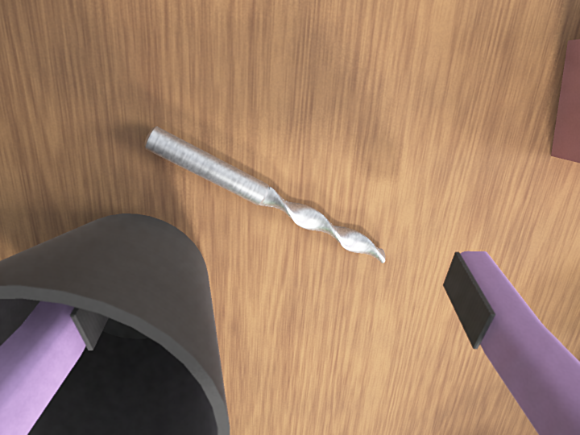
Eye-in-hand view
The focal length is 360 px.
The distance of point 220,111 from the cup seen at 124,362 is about 11 centimeters.
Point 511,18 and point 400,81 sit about 5 centimeters from each other.
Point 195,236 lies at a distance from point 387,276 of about 9 centimeters.
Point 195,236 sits 16 centimeters from the camera.
